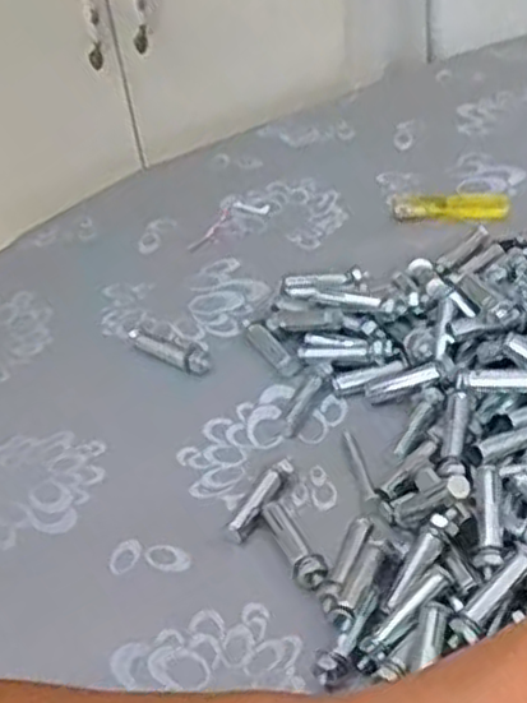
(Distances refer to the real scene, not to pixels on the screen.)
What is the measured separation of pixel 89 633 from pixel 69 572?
0.039m

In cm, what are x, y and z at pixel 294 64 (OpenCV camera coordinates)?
(5.0, -41.8, 143.3)

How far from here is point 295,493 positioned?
449 millimetres

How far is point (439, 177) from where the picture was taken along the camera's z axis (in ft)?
2.160

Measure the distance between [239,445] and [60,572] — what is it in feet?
0.377

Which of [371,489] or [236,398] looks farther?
[236,398]

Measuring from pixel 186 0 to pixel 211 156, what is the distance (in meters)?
0.683

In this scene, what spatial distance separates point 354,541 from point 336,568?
0.018 metres

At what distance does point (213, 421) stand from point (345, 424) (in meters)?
0.073

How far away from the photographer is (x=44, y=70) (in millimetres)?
1271

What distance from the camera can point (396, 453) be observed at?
17.98 inches

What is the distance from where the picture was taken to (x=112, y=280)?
607mm

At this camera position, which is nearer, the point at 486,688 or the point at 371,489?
the point at 486,688

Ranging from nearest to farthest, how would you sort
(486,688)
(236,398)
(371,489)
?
(486,688)
(371,489)
(236,398)

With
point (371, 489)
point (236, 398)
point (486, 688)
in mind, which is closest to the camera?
point (486, 688)

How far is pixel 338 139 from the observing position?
70.7 centimetres

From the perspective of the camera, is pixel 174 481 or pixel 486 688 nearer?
pixel 486 688

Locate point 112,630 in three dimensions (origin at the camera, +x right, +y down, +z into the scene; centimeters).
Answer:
(-6.9, 12.9, 40.1)

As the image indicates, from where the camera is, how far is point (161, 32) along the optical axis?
1.287 meters

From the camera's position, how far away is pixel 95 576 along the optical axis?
16.81 inches

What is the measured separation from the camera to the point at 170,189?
0.674 metres

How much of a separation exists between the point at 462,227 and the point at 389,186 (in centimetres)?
7.7

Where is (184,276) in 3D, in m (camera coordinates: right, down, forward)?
(-0.050, -0.045, 0.599)
